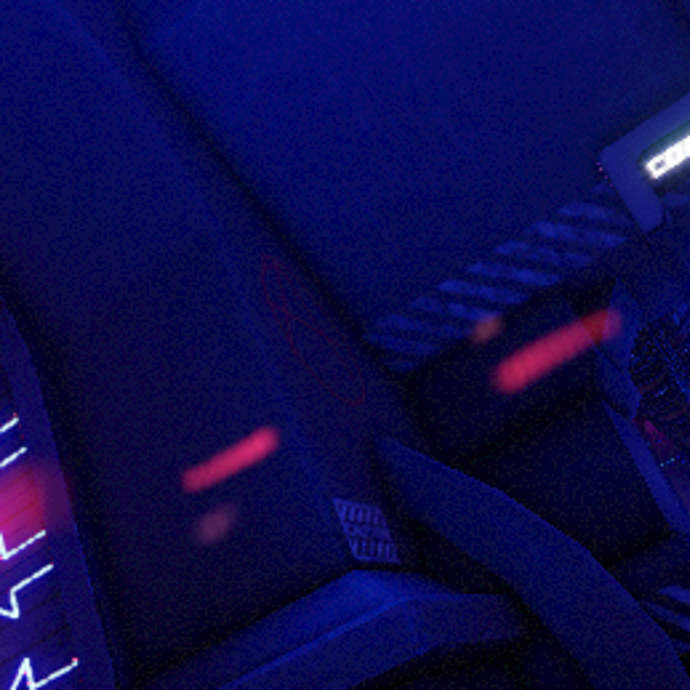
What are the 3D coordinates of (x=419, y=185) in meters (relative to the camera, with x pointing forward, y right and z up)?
(10.00, 0.88, 1.80)

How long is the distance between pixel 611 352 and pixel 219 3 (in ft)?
20.8

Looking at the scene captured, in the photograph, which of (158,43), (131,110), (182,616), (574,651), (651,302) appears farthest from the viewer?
(651,302)

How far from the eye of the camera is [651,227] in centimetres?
787

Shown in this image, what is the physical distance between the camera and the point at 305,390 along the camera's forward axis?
8.44 meters

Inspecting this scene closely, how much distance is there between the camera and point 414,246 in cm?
1030

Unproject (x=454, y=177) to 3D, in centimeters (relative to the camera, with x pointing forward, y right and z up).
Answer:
(991, 127, 187)

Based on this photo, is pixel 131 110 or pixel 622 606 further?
pixel 131 110

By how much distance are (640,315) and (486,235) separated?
3.29 m

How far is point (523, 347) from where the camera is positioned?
10.4 metres

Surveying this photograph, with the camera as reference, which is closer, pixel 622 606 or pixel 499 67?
pixel 622 606

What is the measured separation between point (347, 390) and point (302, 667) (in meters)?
3.61

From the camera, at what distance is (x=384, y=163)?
32.6 feet

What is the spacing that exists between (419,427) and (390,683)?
4.88m

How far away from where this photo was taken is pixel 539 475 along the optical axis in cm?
1031

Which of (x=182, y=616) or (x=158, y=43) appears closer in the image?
(x=182, y=616)

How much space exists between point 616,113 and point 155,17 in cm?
515

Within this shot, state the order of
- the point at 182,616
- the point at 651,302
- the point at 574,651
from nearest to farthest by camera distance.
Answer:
1. the point at 574,651
2. the point at 182,616
3. the point at 651,302

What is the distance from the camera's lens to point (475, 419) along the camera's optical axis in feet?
34.5

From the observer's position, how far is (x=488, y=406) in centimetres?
1044

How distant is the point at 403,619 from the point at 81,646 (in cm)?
371

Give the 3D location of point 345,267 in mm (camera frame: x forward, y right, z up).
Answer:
(10499, 23, 893)

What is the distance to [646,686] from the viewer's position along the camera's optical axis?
23.3ft
